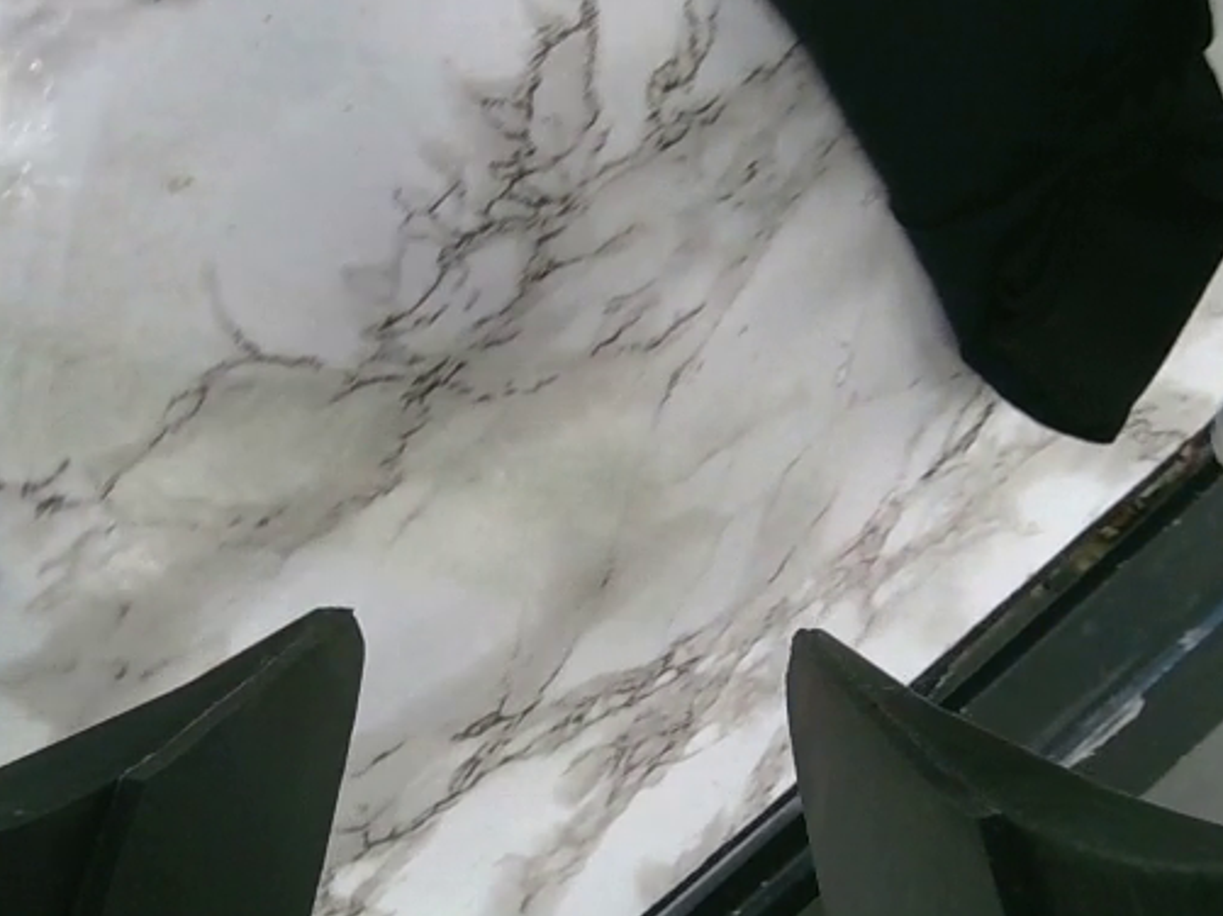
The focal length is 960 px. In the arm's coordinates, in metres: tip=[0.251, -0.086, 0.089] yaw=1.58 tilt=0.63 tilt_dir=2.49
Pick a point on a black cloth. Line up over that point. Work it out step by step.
Black cloth: pixel (1043, 120)
Where the gripper would land: (430, 496)
Gap right in the picture ≈ 0.151 m
Gap up in the picture ≈ 0.078 m
Picture right, in the arm's axes = (cos(yaw), sin(yaw)) = (cos(1.58), sin(1.58)) = (-0.009, 1.000)
Picture up, in the arm's axes = (-sin(yaw), cos(yaw)) = (-1.000, -0.009)
Move = gap right × picture right + gap up × picture up = 0.151 × (-0.009, 1.000) + 0.078 × (-1.000, -0.009) = (-0.079, 0.150) m
Target = tip + move = (0.251, -0.086) + (-0.079, 0.150) = (0.172, 0.064) m
Distance to move = √((-0.079)² + 0.150²) = 0.170 m
Lined up to begin with (within 0.02 m)? 0.170 ≥ 0.02, so no
